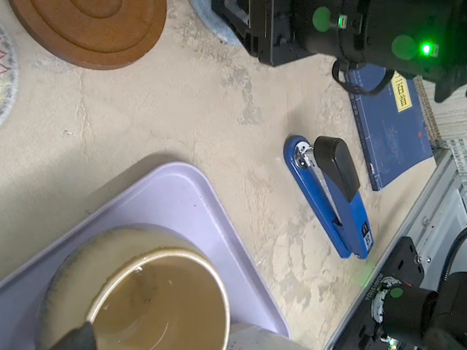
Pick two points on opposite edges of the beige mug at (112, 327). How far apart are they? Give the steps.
Actual size ≈ 9.8 cm
Edges: (40, 320), (227, 340)
Apparent size = √((227 - 40)² + (340 - 320)²) = 188 px
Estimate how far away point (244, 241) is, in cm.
32.5
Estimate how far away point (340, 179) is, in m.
0.339
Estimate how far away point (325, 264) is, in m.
0.391
